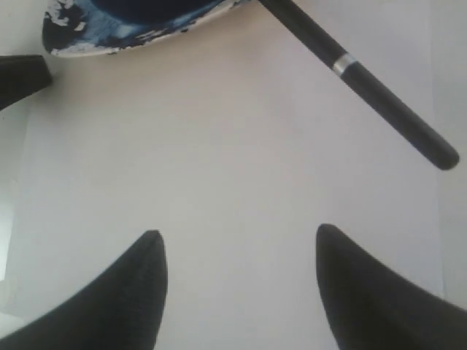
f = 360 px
gripper advance to level with the brush handle at (430,144) ... 22 millimeters
the brush handle at (430,144) alignment move from the gripper axis ... Right by 70 millimeters / up by 33 millimeters
range to the paint-stained dish at (80,28) from gripper tips ... 232 millimeters
